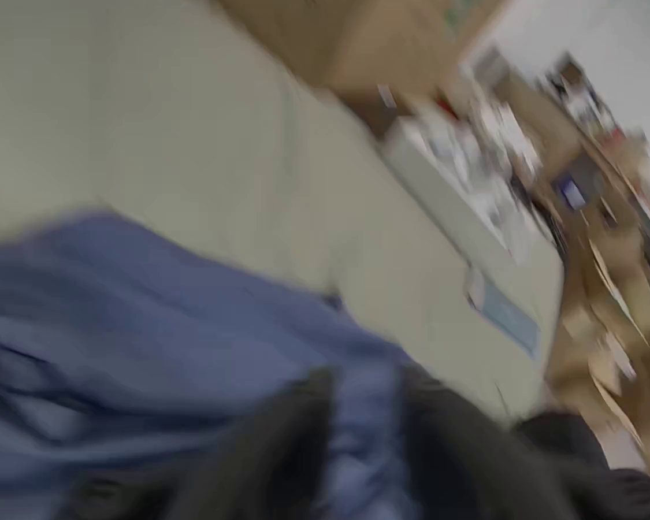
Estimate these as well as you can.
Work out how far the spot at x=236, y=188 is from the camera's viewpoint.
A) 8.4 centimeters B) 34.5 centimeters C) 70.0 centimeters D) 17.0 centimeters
B
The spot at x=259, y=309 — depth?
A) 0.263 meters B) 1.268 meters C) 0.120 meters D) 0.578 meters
A
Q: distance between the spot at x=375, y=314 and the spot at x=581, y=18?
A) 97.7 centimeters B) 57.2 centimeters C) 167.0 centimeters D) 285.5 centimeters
D
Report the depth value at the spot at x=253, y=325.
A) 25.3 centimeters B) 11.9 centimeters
A
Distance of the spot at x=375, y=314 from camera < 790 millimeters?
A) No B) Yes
B
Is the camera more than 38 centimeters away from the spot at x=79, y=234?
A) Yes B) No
B
